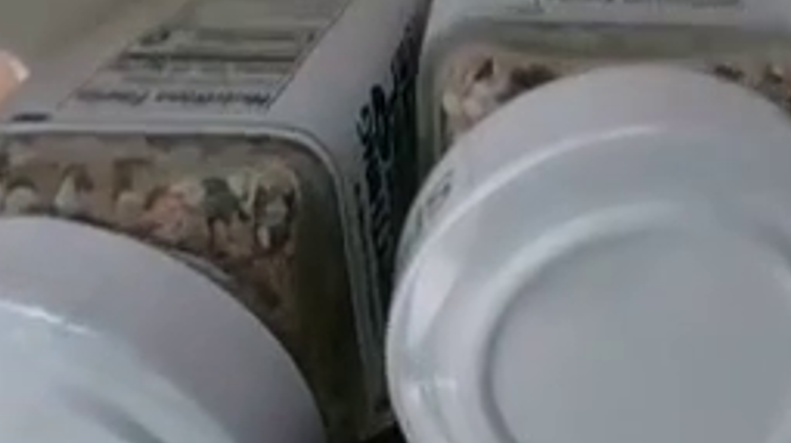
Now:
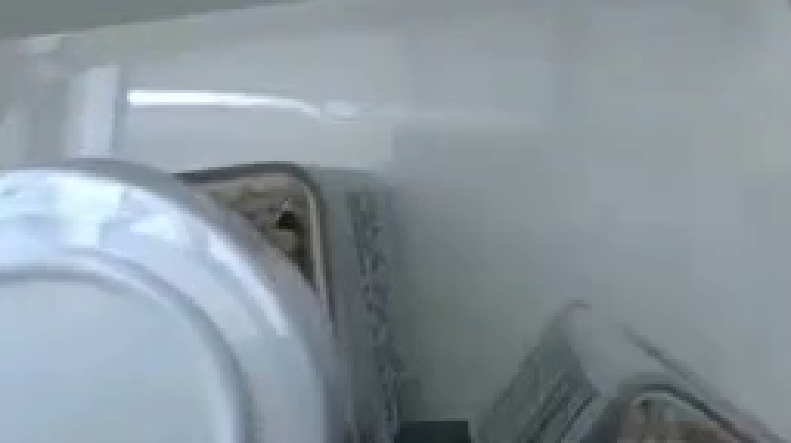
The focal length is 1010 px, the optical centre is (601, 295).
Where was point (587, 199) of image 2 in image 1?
out of view
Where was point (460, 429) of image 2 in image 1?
on the gripper
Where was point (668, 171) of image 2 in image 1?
out of view
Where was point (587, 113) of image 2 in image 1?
out of view
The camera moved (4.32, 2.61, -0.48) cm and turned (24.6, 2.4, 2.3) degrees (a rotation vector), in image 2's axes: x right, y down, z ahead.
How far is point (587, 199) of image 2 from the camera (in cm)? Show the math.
Match in image 1: out of view, so can't triangulate
Estimated depth ~ 19.5 cm
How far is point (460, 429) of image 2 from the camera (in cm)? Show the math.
Match in image 1: it moves with the camera, so can't triangulate
Estimated depth ~ 10.6 cm
